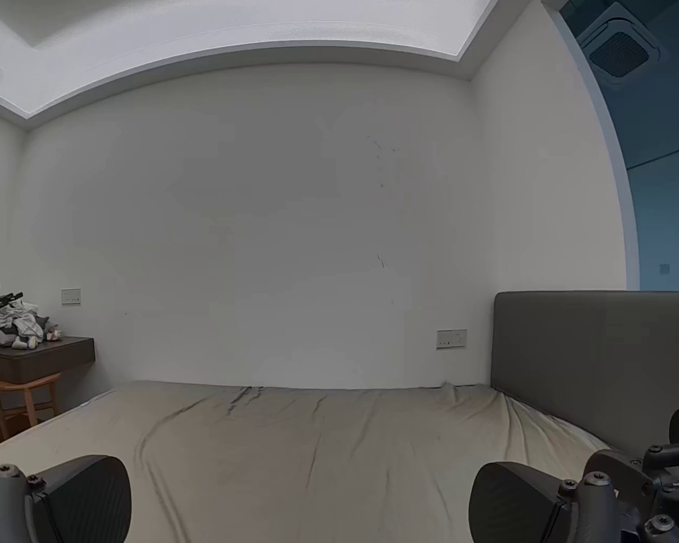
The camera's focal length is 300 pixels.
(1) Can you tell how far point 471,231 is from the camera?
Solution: Roughly 1.55 m
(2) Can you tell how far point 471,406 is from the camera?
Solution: Roughly 1.15 m
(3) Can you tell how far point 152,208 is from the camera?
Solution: Roughly 1.40 m
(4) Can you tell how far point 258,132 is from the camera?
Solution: Roughly 1.49 m
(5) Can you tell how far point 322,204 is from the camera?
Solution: Roughly 1.49 m
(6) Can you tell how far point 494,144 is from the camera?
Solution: Roughly 1.52 m
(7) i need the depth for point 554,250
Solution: Roughly 1.11 m
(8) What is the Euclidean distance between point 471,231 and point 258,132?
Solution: Roughly 1.25 m
